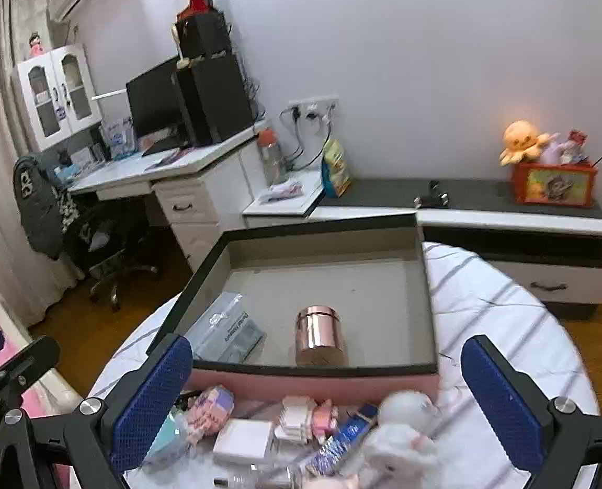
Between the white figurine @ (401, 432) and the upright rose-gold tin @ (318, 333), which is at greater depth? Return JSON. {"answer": "upright rose-gold tin"}
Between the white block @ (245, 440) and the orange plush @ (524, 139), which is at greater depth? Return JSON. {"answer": "orange plush"}
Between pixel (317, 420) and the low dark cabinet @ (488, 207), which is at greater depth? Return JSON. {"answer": "low dark cabinet @ (488, 207)"}
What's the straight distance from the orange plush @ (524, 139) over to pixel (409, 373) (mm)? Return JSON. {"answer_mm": 1075}
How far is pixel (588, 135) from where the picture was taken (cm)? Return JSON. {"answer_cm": 85.8}
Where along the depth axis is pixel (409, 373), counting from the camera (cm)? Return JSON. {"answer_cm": 22.2}
